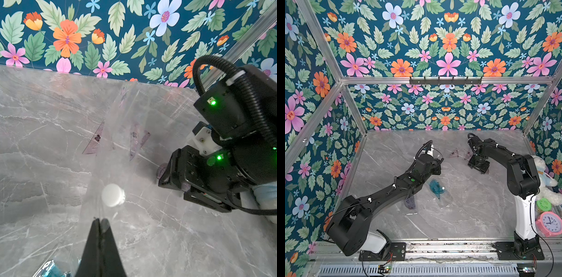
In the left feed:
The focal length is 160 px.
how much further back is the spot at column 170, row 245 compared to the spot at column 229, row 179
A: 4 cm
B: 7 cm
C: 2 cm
B
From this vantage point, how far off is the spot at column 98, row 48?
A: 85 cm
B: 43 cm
B
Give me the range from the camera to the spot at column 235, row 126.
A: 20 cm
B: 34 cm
A
